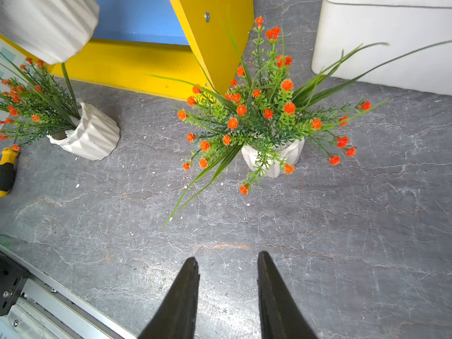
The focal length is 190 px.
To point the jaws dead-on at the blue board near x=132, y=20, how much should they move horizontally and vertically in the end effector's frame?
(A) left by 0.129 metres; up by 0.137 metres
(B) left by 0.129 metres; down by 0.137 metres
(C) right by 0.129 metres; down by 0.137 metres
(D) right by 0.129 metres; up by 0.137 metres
A
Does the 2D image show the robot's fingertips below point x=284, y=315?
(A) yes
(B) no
B
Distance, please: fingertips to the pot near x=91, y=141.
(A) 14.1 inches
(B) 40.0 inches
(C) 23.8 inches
A
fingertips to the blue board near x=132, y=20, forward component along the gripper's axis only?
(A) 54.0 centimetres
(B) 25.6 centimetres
B
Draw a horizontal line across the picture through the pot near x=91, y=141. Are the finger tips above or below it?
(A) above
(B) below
B
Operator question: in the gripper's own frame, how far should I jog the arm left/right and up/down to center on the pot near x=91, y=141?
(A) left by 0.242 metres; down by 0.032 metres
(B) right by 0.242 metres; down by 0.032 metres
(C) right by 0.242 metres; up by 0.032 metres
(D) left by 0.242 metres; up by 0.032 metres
A
